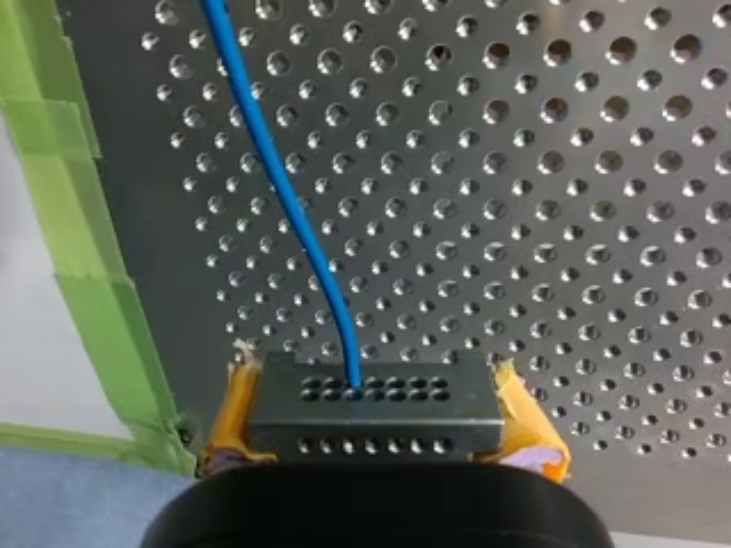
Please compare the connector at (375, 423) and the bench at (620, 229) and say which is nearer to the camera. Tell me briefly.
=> It's the connector.
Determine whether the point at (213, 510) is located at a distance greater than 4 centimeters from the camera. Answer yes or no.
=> Yes
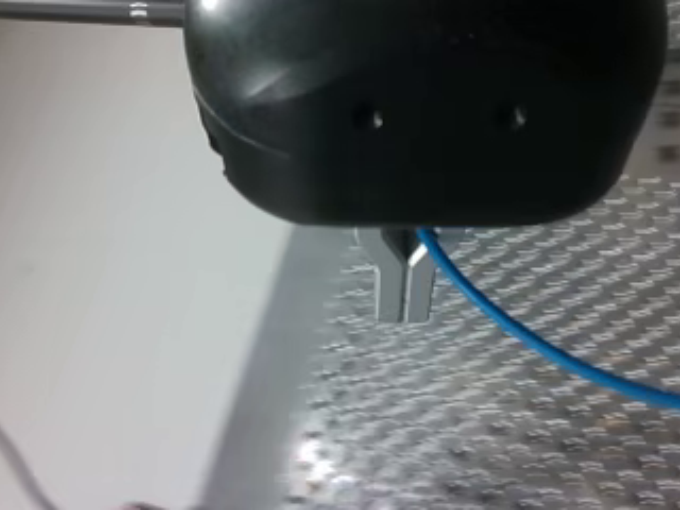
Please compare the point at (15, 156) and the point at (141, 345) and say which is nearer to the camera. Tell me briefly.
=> It's the point at (141, 345).
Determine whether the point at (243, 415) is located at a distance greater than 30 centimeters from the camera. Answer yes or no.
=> Yes
